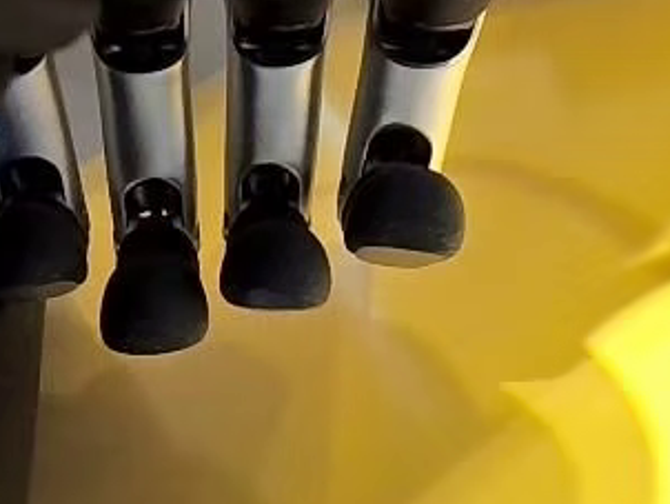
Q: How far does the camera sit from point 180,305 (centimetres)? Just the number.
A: 10.2
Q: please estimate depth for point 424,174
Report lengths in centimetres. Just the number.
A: 10.7
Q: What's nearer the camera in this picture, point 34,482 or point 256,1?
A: point 256,1
